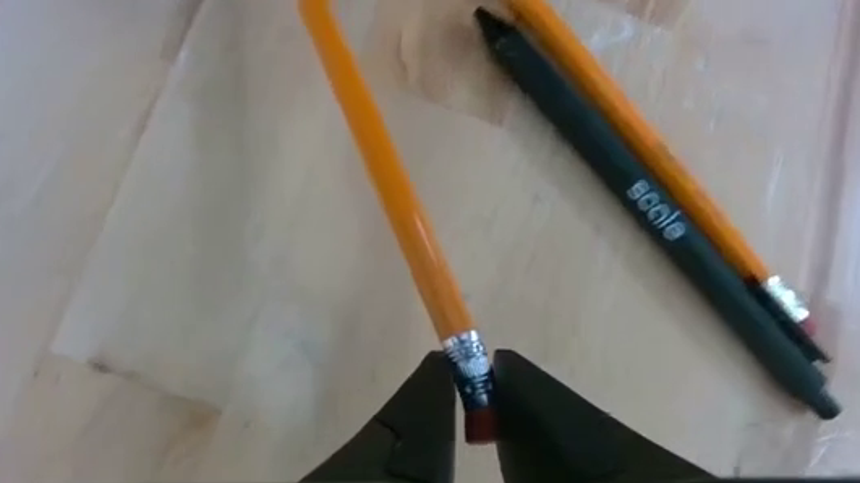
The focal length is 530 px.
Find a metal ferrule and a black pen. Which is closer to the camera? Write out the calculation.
Metal ferrule: at (462, 347), depth: about 9.8 cm
Black pen: at (577, 120), depth: about 14.1 cm
Compare the depths: 9.8 < 14.1
Answer: metal ferrule
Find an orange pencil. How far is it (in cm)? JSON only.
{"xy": [617, 115], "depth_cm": 14.4}
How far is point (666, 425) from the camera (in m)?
0.137
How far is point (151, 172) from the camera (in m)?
0.130
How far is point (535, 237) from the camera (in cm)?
14.0
